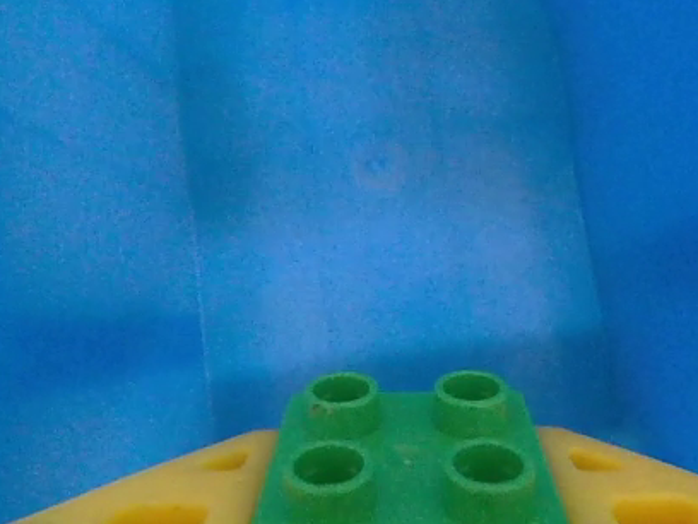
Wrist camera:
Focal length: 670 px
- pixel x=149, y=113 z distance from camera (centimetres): 20
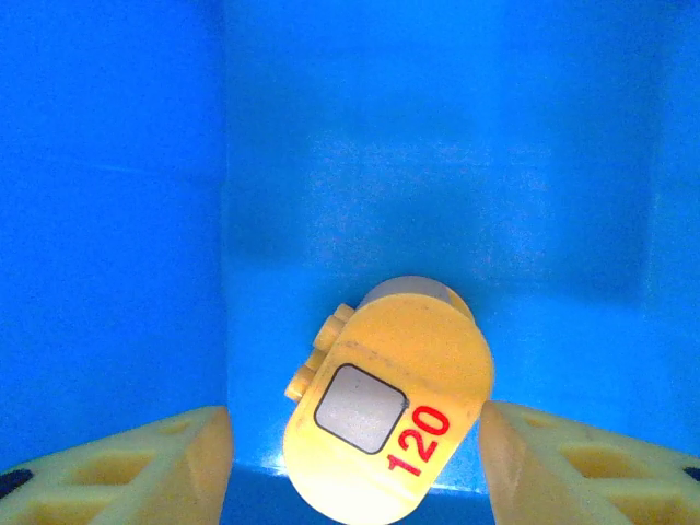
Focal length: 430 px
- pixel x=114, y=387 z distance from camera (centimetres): 10
